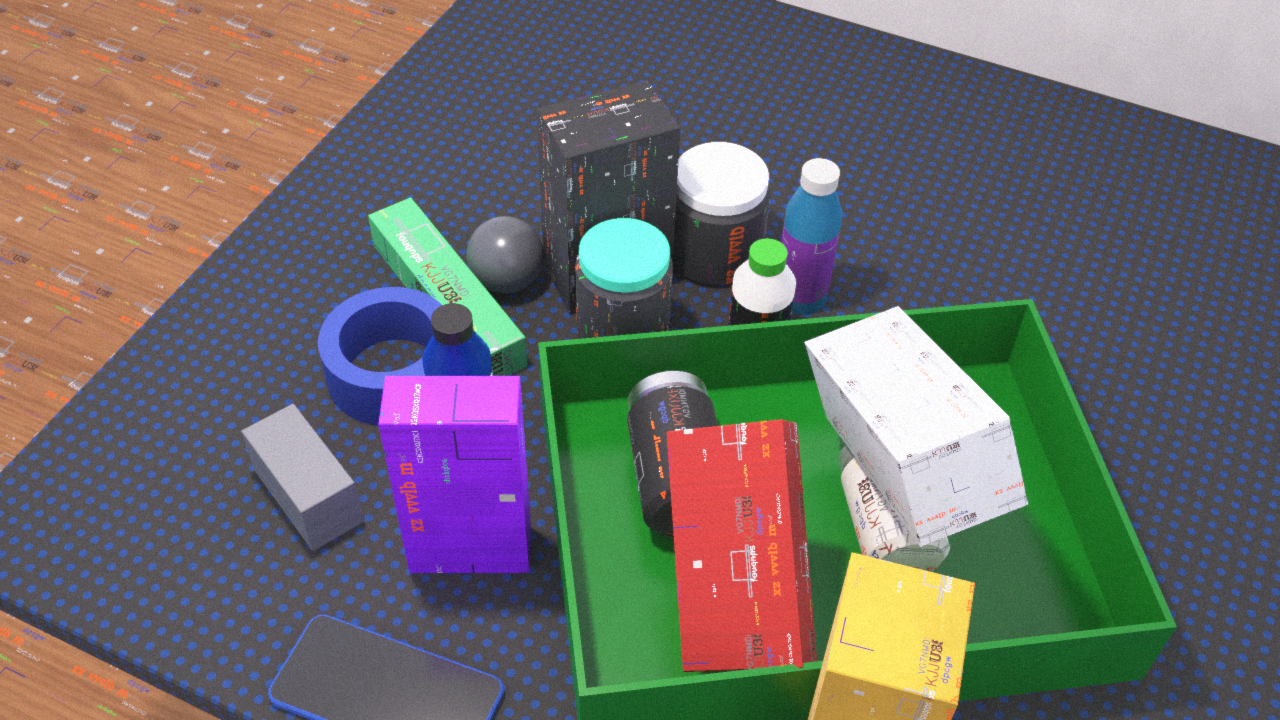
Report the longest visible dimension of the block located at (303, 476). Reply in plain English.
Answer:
That's around 0.106 meters.
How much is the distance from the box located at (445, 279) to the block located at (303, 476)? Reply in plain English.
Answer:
Roughly 0.231 meters in a straight line.
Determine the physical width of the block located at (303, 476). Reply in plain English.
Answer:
The block located at (303, 476): about 0.053 meters.
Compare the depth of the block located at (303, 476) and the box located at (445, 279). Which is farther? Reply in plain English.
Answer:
The box is further away.
